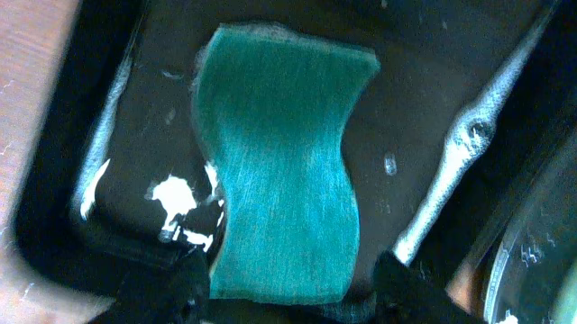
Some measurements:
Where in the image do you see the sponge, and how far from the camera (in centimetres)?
(279,171), 13.7 cm

